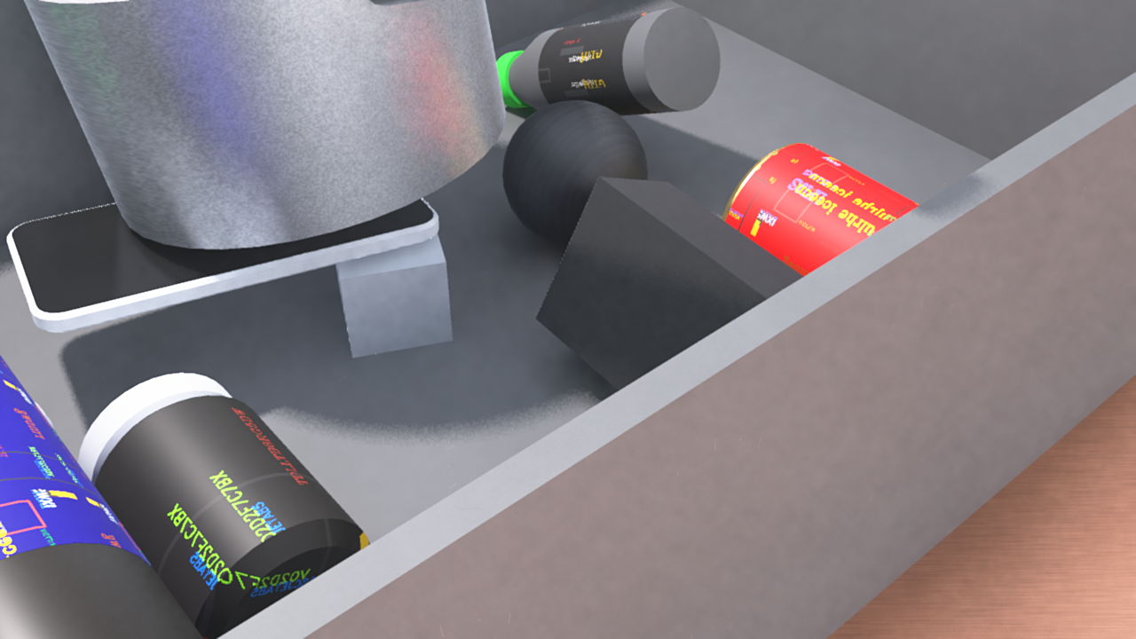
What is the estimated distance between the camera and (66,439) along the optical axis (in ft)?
1.523

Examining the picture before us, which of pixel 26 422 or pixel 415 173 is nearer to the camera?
pixel 26 422

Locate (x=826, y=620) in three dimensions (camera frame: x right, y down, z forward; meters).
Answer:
(0.085, 0.099, 0.390)

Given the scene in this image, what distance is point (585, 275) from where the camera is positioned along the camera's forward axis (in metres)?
0.462

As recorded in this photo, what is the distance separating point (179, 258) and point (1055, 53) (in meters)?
0.406

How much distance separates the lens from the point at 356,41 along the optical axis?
15.94 inches

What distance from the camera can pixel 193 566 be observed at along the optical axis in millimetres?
351

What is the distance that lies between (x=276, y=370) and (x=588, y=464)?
287mm

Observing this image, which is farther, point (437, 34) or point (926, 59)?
point (926, 59)

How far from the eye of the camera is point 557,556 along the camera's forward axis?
247 mm

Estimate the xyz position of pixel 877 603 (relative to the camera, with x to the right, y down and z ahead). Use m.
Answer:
(0.107, 0.098, 0.411)

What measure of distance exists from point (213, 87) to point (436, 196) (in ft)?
0.646

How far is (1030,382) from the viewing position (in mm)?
405

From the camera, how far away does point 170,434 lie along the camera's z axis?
0.381 meters

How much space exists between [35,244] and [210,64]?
125 millimetres

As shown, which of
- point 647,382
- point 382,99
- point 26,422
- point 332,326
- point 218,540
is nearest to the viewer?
point 647,382

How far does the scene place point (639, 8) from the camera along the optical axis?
2.429 feet
